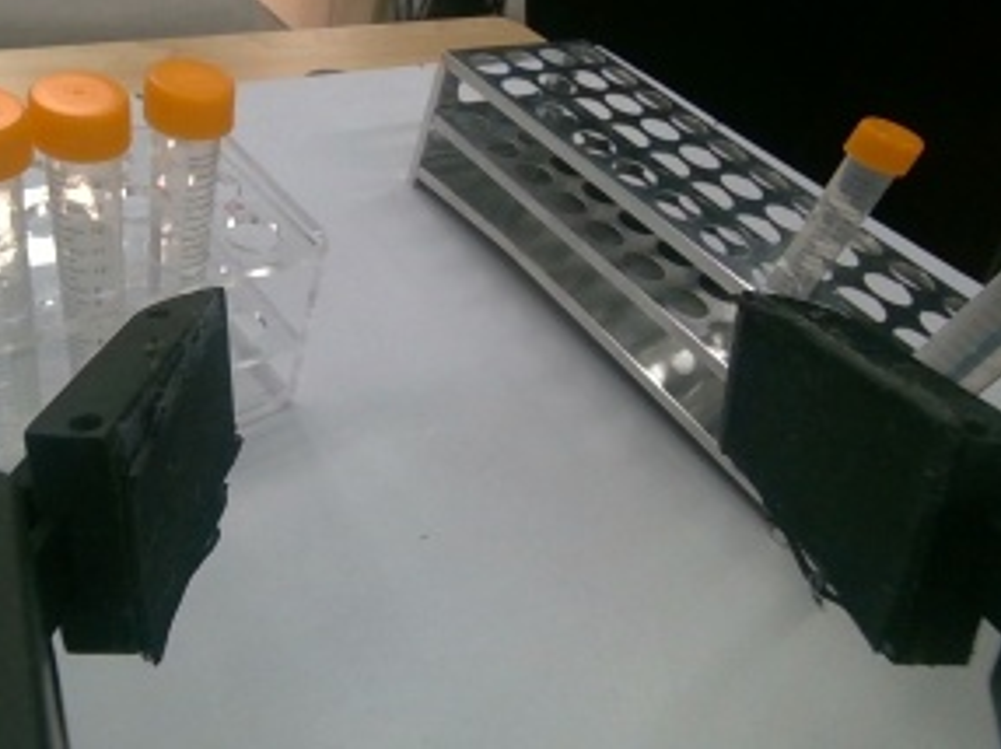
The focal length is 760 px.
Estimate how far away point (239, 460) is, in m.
0.25
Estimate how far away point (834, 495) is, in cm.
7.9
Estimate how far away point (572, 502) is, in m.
0.27
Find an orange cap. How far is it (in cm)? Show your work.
Pixel: (187, 89)
Edge pixels: (145, 99), (232, 99)
Size in pixels = 232 - 145 = 87 px
True size ≈ 2.0 cm
Distance = focal length * true size / size in pixels = 760 * 2.0 / 87 = 17.5 cm
